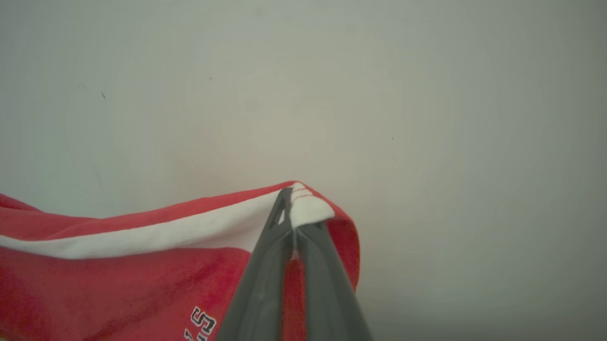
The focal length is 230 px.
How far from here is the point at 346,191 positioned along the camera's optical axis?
0.277 metres

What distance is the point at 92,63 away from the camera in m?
0.304

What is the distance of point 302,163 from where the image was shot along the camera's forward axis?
279 millimetres

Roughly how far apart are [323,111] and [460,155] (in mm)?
146

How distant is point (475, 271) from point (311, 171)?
0.239 m

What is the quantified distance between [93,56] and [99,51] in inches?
0.61

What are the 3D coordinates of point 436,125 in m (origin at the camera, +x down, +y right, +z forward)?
(-0.061, 0.130, 0.228)

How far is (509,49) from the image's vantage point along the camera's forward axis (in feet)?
0.625

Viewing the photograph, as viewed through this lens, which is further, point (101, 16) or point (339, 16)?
point (101, 16)

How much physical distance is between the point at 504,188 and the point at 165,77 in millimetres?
401

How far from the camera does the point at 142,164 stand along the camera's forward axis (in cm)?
34.8

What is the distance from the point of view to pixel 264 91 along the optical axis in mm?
259

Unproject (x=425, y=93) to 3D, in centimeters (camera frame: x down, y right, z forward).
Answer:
(-9.0, 11.5, 22.0)

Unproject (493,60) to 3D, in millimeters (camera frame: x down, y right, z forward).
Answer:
(-111, 165, 196)

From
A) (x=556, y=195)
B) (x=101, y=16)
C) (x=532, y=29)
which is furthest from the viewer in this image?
(x=101, y=16)

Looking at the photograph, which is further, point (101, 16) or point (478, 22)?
point (101, 16)

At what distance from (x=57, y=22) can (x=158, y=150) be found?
216 millimetres

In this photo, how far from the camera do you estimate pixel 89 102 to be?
13.06 inches

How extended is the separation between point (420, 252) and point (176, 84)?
363 millimetres

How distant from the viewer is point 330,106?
0.247 metres

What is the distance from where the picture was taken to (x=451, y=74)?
208 mm

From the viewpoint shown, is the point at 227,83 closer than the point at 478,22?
No

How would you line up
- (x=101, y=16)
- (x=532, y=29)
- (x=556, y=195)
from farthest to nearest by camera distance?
1. (x=101, y=16)
2. (x=556, y=195)
3. (x=532, y=29)
